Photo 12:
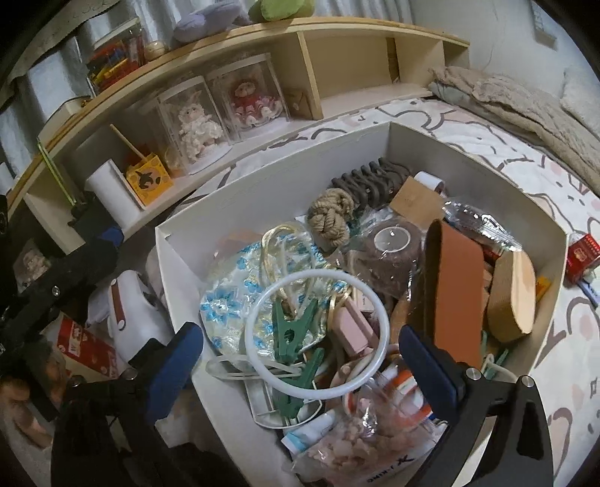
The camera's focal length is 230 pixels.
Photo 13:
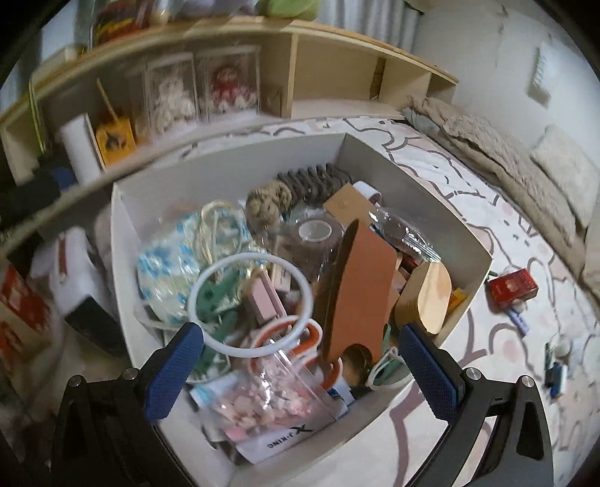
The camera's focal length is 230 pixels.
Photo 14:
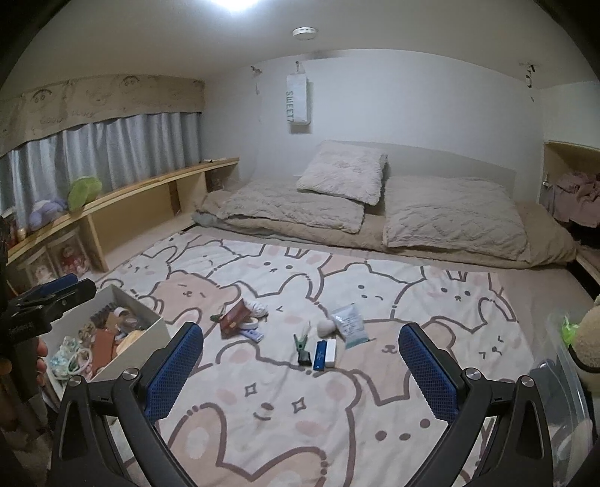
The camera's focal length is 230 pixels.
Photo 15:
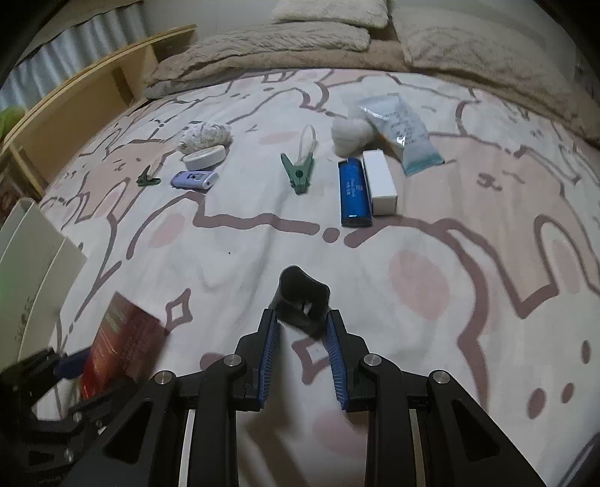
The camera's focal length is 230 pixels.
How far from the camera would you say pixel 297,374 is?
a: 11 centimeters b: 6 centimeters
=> a
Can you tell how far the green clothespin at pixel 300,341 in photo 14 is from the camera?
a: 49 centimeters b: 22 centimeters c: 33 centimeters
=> a
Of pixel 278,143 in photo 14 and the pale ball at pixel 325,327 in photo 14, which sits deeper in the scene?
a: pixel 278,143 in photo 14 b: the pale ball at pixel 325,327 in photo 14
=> a
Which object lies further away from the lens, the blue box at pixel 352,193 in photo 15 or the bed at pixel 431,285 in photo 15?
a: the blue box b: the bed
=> a
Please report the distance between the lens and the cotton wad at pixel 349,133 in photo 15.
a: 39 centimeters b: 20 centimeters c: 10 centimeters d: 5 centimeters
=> b
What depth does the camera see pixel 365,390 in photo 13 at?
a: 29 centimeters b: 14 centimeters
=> b
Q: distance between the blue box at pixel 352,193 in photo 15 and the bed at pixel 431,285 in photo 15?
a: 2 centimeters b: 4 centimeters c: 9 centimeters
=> c
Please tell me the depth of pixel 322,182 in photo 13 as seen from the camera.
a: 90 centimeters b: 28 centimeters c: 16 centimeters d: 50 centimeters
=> b
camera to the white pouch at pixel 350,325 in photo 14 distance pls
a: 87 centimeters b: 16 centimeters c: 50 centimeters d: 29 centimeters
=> c
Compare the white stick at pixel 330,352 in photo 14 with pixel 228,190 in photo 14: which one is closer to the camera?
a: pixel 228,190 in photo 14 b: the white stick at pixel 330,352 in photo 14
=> b
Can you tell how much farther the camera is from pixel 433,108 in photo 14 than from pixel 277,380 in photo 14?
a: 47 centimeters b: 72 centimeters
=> a
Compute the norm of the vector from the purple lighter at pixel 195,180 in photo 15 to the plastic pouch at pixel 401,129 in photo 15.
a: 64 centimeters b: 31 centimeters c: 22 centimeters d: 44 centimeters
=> c
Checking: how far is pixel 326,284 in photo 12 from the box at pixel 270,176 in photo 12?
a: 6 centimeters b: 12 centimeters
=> b
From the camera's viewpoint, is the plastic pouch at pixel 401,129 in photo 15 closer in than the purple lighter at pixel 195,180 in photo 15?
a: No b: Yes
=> b
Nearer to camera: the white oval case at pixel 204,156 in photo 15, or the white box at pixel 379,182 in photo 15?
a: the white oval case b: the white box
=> b
